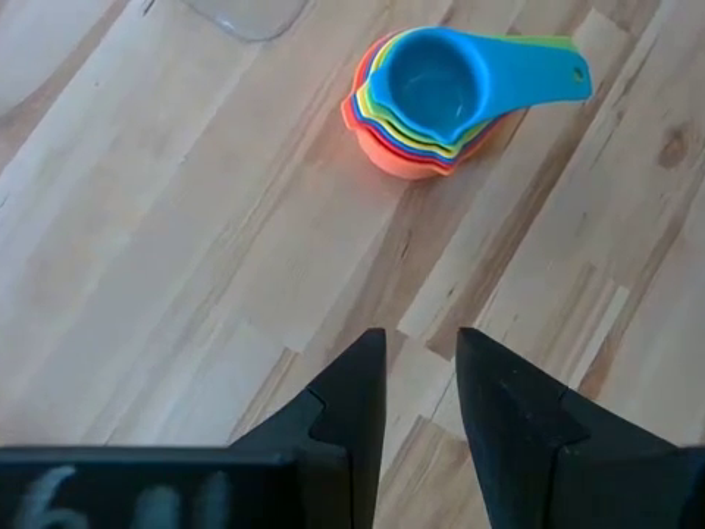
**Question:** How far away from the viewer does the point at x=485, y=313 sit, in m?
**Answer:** Approximately 0.324 m.

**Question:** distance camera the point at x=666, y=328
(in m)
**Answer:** Approximately 0.330 m.

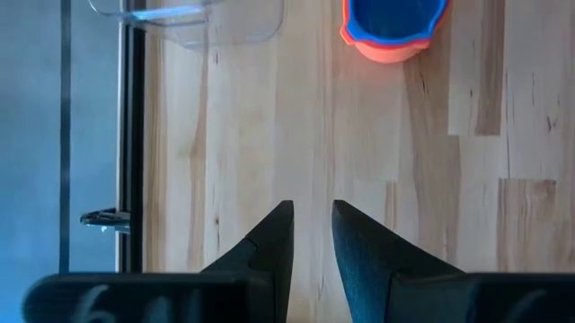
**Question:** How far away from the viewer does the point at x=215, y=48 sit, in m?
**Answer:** Approximately 0.353 m.

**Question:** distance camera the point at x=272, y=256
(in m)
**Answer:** Approximately 0.065 m.

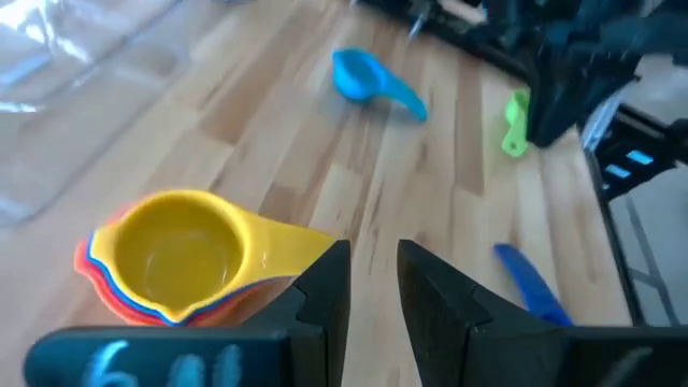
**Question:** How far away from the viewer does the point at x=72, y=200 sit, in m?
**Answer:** Approximately 0.244 m.

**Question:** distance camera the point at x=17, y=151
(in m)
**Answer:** Approximately 0.249 m.

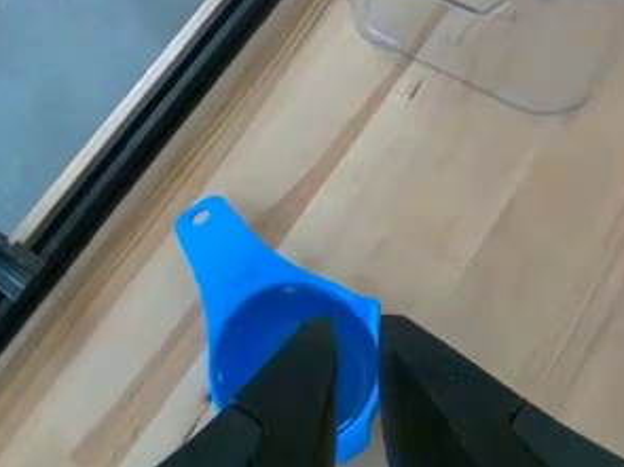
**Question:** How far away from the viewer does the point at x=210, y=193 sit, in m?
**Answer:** Approximately 0.381 m.

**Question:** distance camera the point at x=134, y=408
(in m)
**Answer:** Approximately 0.341 m.

